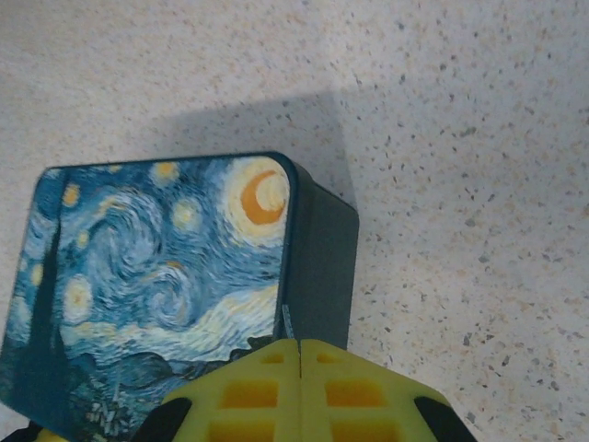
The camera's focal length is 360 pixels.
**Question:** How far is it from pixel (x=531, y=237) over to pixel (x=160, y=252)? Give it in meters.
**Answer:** 0.158

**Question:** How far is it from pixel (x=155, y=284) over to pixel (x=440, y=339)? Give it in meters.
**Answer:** 0.127

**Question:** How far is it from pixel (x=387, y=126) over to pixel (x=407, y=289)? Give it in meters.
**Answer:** 0.086

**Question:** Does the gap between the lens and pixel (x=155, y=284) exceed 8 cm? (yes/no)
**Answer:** yes

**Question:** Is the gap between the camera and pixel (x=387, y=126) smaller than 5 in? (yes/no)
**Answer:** no

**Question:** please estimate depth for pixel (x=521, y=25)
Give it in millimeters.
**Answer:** 169

